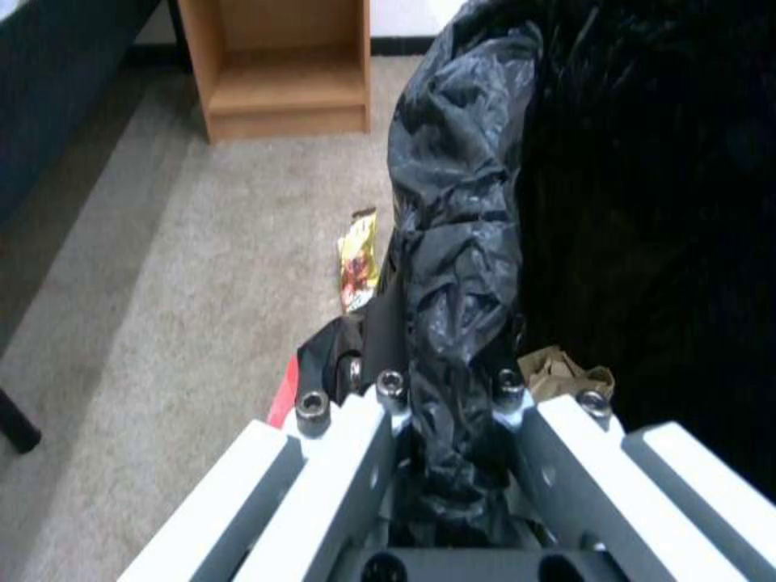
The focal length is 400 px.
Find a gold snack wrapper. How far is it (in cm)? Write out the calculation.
Location: (360, 273)
Opposite edges: (340, 261), (374, 259)
Apparent span = sqrt((374 - 340)^2 + (261 - 259)^2) = 34 px
Physical span ≈ 6.0 cm
Depth = focal length * physical span / apparent span = 400 * 6.0 / 34 = 70.6 cm
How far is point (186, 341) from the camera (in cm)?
60.1
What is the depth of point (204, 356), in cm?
58.7
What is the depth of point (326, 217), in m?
0.78
